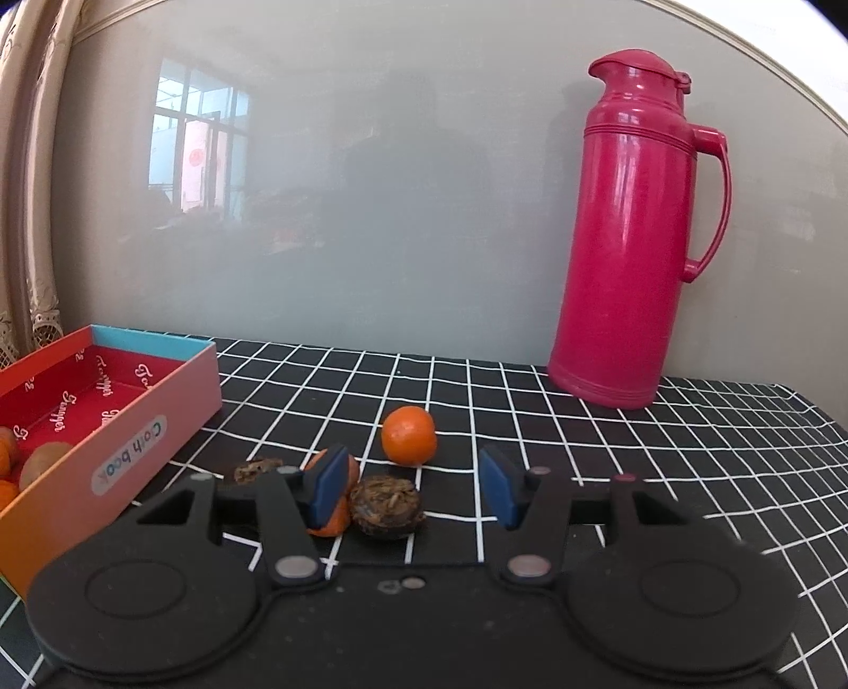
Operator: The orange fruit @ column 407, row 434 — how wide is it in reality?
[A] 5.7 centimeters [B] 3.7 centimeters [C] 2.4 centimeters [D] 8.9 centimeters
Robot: B
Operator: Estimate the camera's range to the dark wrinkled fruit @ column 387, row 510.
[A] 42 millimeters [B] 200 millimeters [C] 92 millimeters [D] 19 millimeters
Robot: B
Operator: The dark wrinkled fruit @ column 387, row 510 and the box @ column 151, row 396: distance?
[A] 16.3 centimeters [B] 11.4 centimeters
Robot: A
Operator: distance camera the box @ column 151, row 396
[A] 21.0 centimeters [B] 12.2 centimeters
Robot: A
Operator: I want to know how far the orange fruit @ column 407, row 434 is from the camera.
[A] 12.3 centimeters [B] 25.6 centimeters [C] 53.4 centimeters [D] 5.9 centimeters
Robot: B
